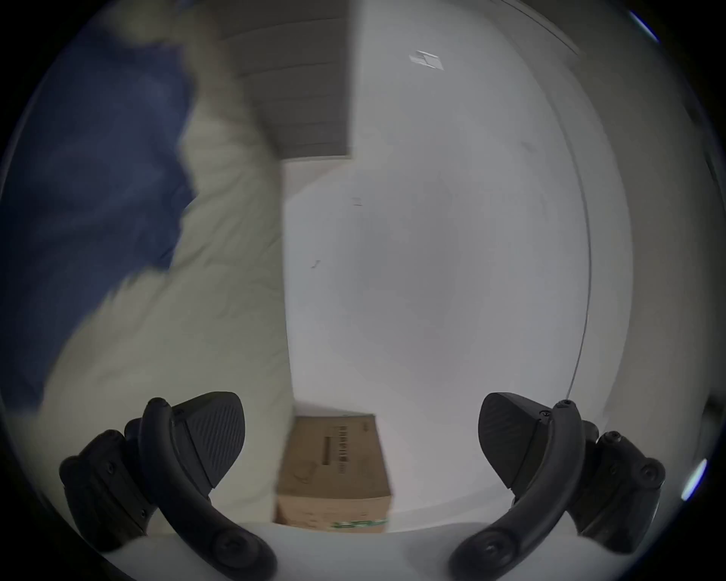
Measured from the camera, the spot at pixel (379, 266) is 112.7 cm away.
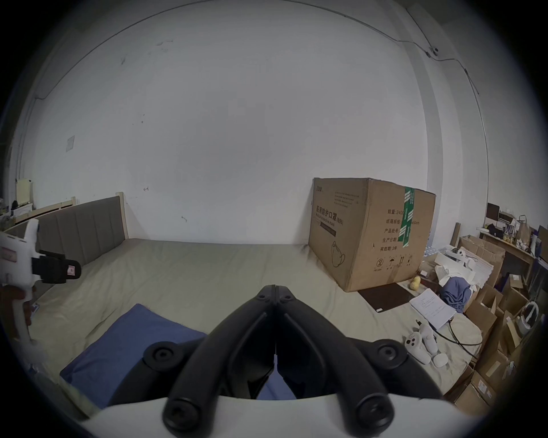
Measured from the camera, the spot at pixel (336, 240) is 76.8 cm away.
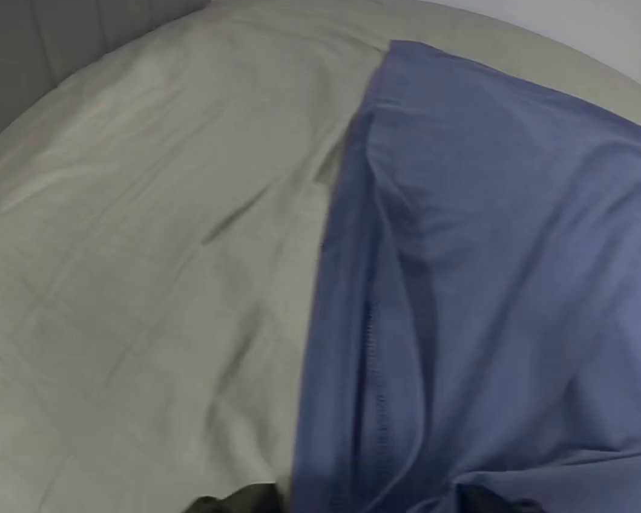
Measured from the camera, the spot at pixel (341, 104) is 26.4 cm away.
